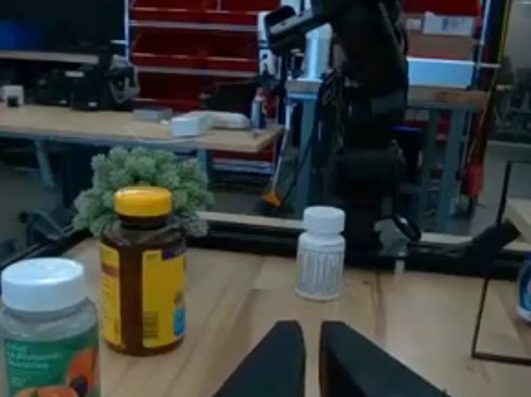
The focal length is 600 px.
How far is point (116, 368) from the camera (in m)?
0.49
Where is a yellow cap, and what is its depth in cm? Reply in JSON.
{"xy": [140, 200], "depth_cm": 48.4}
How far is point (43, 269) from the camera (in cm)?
37.2
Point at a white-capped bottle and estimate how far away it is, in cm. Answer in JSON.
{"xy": [323, 242], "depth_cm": 62.7}
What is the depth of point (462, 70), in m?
2.47
